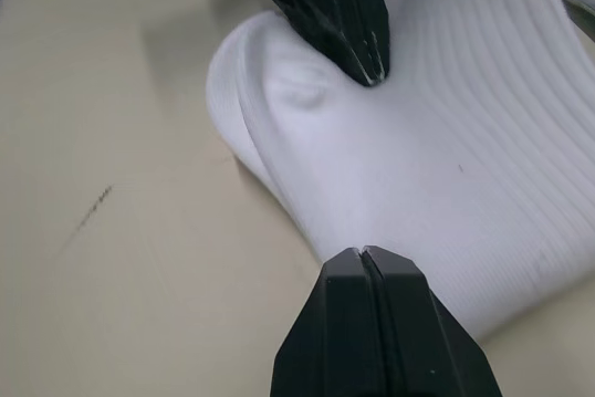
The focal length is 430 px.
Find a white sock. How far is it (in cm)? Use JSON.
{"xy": [493, 165], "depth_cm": 10.7}
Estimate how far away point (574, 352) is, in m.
0.09
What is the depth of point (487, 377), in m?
0.06
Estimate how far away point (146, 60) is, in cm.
15.4
